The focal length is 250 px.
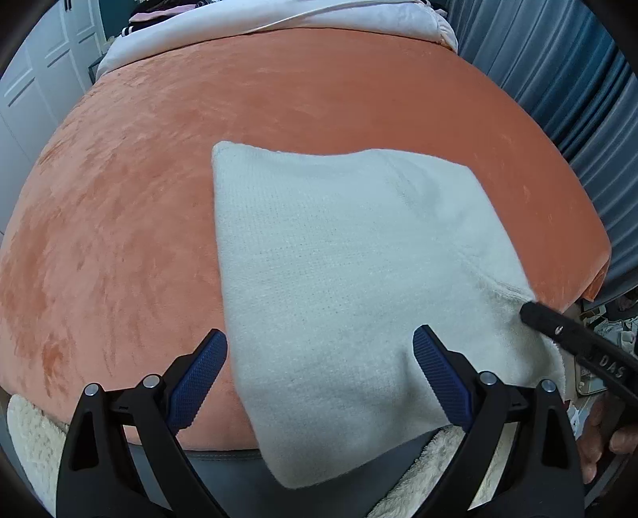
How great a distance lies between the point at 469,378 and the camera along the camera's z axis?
70 mm

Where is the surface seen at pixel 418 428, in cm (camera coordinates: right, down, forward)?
(6.7, 11.3, 12.7)

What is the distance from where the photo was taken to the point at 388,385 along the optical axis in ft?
0.410

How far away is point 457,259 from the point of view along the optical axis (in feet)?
0.555

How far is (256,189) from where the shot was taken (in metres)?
0.174

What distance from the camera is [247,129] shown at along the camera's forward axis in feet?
1.006

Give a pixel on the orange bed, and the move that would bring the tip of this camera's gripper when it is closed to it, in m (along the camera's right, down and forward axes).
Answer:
[140,199], offset (-0.222, -0.110, 0.109)

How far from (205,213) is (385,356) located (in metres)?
0.218

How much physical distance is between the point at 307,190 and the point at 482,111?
2.197ft

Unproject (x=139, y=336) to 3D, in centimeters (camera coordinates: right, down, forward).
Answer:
(-16.8, 7.1, 17.6)

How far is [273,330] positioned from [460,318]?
0.414ft

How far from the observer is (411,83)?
46.5 cm

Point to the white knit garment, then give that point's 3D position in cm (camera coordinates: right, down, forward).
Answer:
[339, 279], at (1.2, 1.1, 14.9)

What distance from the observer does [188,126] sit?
0.307m

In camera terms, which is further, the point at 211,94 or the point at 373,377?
the point at 211,94

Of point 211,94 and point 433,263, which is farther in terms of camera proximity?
point 211,94

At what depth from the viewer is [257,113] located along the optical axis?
1.072ft

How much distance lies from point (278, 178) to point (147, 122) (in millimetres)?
359
